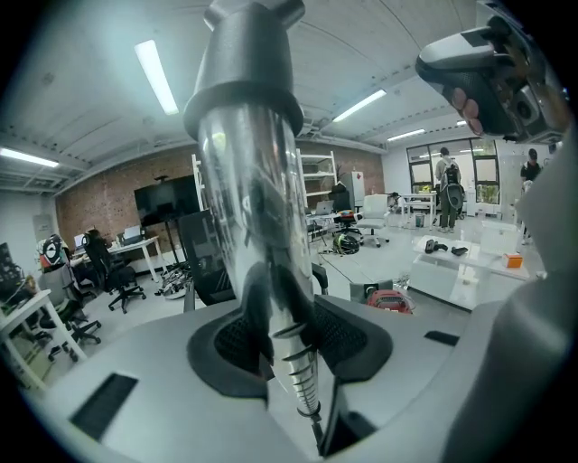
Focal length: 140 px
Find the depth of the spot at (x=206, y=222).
2.3 feet.
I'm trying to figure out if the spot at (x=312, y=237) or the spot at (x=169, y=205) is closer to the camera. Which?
The spot at (x=169, y=205).
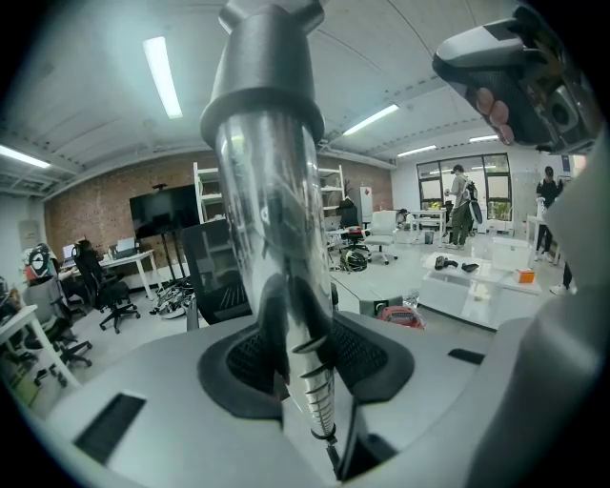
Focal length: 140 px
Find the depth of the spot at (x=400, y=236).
13.4 feet.
